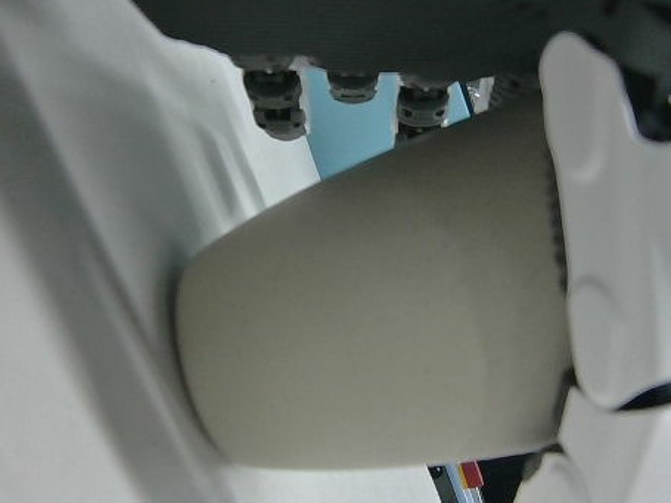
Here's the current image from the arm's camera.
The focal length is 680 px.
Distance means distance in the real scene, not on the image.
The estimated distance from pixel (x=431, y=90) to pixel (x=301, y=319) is 7 cm.
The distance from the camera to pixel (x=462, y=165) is 11 cm.
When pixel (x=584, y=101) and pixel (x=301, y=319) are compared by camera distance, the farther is pixel (x=301, y=319).
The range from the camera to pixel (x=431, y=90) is 16 cm.
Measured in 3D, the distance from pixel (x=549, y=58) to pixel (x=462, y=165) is 3 cm.
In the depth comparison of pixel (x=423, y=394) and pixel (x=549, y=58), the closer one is pixel (x=549, y=58).
